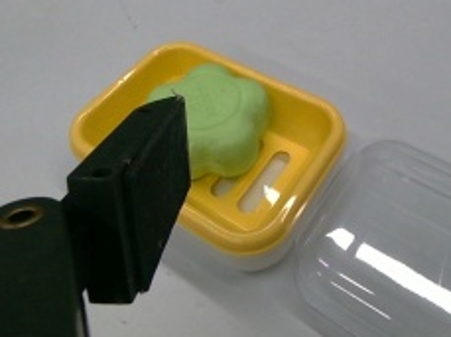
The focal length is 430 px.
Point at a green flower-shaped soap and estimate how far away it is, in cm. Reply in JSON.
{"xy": [219, 117], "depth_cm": 21.0}
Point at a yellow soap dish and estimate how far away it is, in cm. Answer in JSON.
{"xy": [322, 121], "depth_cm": 22.8}
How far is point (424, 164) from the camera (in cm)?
24.1
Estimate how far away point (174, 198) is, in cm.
8.7
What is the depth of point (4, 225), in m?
0.06
